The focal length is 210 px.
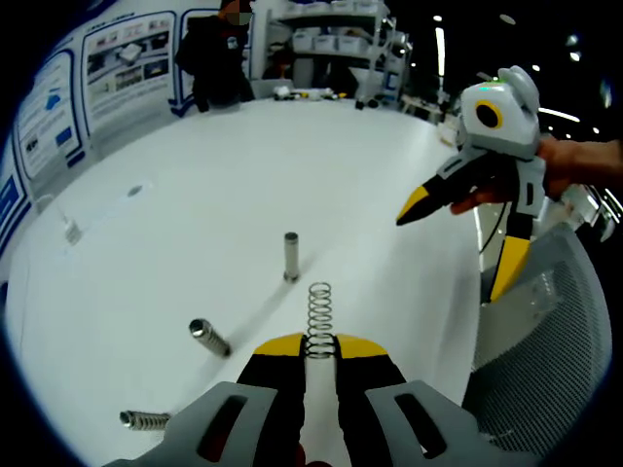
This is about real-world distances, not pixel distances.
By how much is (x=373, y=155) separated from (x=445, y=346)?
439 millimetres

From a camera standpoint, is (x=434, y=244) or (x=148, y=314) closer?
(x=148, y=314)

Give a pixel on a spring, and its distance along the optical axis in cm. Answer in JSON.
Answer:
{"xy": [209, 337], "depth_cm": 11.0}

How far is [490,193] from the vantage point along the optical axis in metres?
0.154

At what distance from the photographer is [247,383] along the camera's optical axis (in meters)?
0.058

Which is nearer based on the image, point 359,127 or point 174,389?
point 174,389

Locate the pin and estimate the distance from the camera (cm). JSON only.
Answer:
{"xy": [290, 257], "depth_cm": 17.6}

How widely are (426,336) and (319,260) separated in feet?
0.462

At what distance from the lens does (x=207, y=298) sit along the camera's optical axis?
177 millimetres

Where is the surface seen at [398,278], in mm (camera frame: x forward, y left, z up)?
(215, -94, -45)

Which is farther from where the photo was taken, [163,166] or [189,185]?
[163,166]

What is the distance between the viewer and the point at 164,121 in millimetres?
676

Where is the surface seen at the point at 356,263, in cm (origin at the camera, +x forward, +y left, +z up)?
(22.6, -4.7, -2.8)

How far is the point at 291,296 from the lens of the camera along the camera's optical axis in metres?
0.191

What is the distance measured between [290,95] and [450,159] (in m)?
1.175

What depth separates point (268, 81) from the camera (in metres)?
1.072

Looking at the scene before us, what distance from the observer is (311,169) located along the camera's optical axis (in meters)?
0.372

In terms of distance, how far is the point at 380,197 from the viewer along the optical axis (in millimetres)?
326

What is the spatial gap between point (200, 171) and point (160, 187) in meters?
0.088
